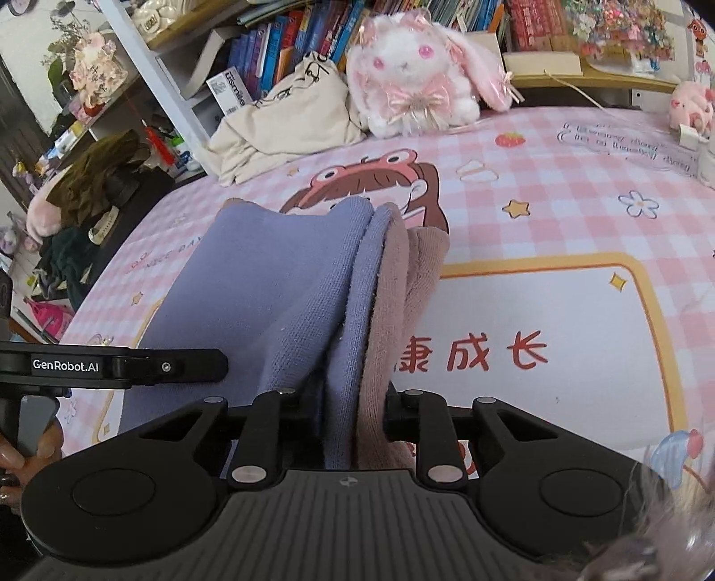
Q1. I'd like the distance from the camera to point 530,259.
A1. Roughly 219mm.

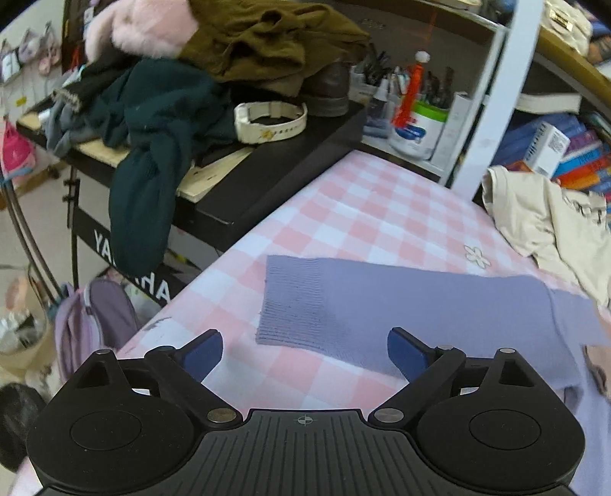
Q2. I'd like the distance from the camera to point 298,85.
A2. Roughly 290mm.

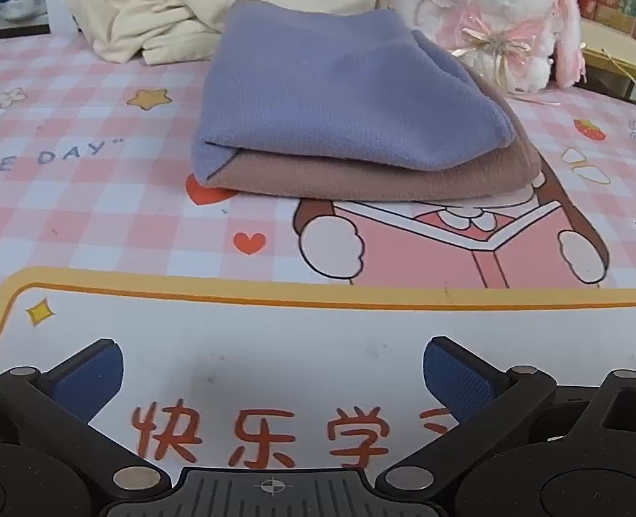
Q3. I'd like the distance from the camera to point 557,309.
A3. Roughly 227mm.

